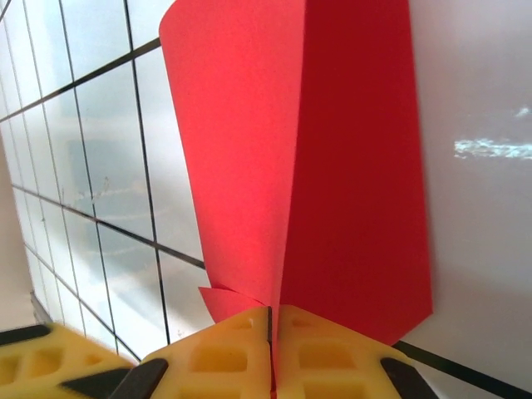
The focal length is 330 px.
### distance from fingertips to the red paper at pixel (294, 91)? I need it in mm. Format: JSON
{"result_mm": 67}

